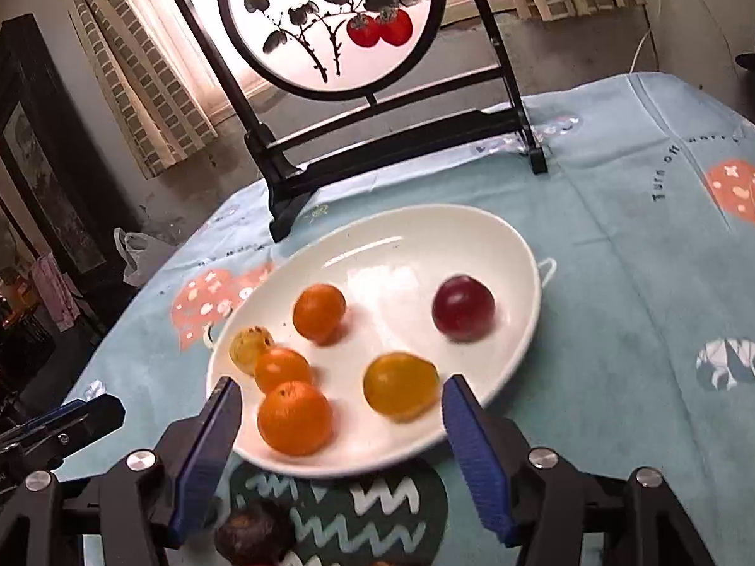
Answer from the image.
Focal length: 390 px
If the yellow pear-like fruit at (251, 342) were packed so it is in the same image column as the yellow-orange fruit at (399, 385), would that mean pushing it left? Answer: no
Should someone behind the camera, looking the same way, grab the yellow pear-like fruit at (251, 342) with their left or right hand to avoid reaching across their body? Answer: left
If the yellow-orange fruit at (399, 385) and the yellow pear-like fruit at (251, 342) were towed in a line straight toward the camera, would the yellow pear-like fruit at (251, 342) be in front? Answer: no
